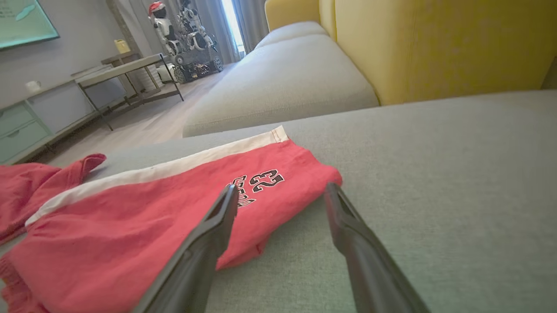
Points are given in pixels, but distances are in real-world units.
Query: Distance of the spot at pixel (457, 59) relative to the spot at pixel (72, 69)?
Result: around 3.29m
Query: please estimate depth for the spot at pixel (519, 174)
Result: around 0.18m
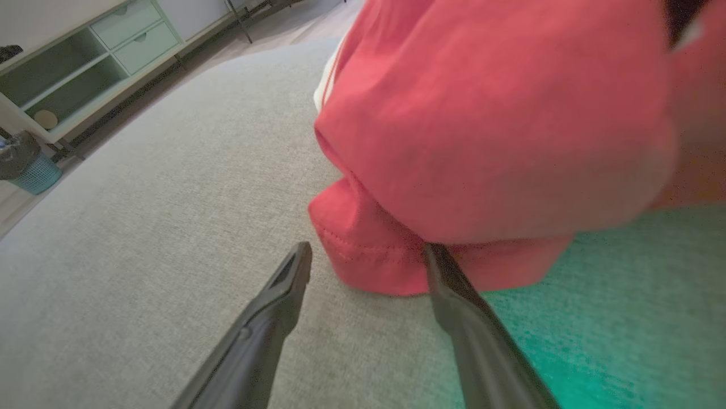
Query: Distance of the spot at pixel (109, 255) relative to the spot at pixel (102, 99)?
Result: around 2.04m
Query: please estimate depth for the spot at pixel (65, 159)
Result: around 1.58m
